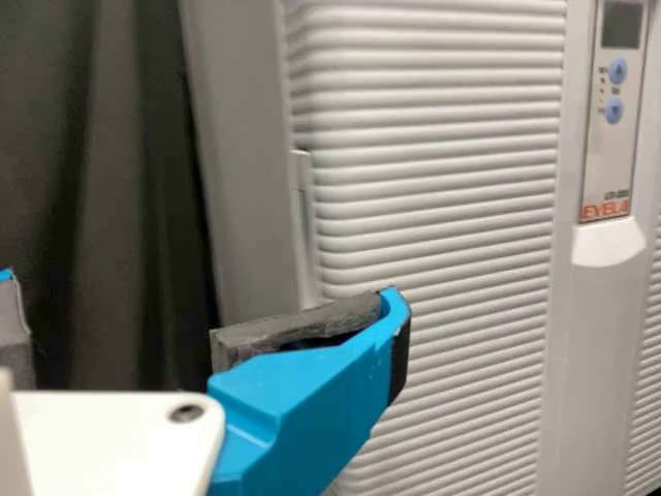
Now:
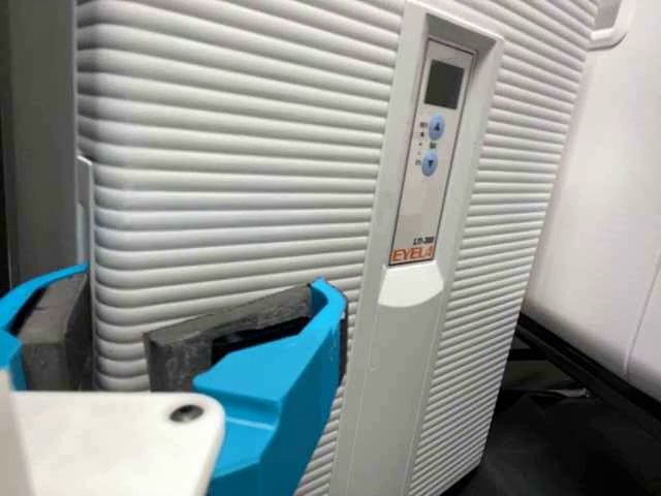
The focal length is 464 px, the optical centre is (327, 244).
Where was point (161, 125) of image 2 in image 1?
[359, 109]
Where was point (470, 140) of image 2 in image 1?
[657, 78]
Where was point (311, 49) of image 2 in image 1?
[482, 14]
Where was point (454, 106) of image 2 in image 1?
[636, 45]
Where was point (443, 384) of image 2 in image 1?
[654, 356]
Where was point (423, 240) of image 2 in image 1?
[616, 194]
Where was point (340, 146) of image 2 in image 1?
[518, 104]
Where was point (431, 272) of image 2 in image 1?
[628, 229]
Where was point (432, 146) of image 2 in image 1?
[615, 91]
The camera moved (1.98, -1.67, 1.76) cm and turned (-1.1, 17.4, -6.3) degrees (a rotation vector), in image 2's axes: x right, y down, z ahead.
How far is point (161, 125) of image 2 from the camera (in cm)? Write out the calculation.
Match in image 1: (359, 109)
Lens distortion: small
Without the rotation = (359, 109) rotated by (1.1, -17.4, 6.3) degrees = (232, 93)
Shift in x = 232 - 161 = 71 px
Pixels from centre = 232 - 327 = -95 px
Depth = (focal length · move right - pixels from centre · move ahead) / shift = (464 · 1.98 - (-95) · 1.76) / 71 = (918.72 - (-167.2)) / 71 = 1085.92 / 71 = 15.3 cm
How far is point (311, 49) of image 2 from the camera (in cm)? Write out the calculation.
Match in image 1: (482, 14)
Lens distortion: small
Without the rotation = (482, 14) rotated by (1.1, -17.4, 6.3) degrees = (360, 27)
Shift in x = 360 - 311 = 49 px
Pixels from centre = 360 - 327 = 33 px
Depth = (focal length · move right - pixels from centre · move ahead) / shift = (464 · 1.98 - 33 · 1.76) / 49 = (918.72 - 58.08) / 49 = 860.64 / 49 = 17.6 cm
